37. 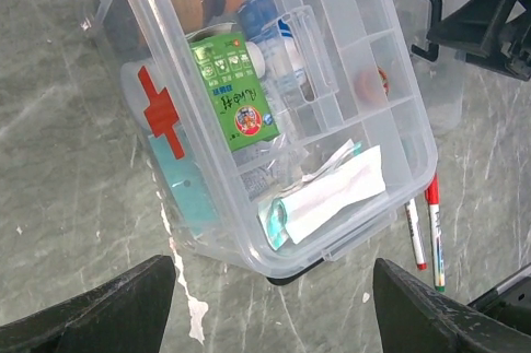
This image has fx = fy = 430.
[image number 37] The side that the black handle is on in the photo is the right.
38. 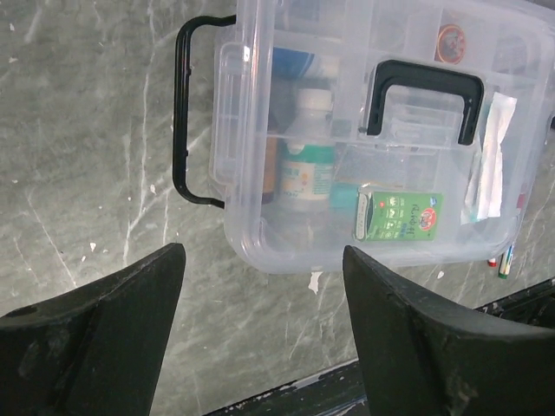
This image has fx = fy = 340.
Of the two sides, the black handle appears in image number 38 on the left.
